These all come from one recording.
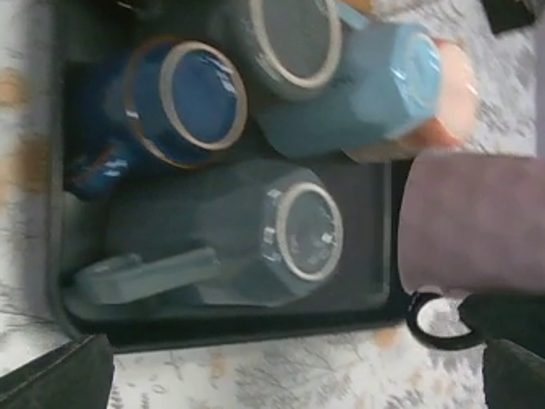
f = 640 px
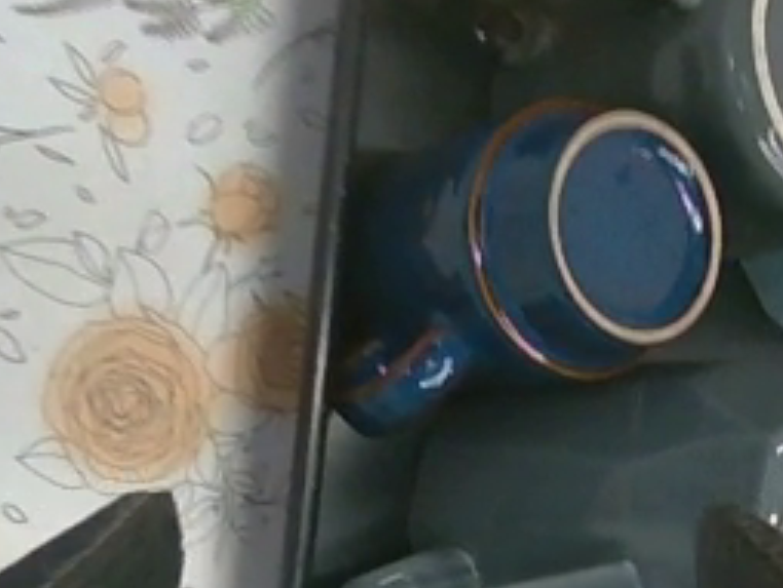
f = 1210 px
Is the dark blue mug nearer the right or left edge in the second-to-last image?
left
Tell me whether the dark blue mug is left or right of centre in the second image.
right
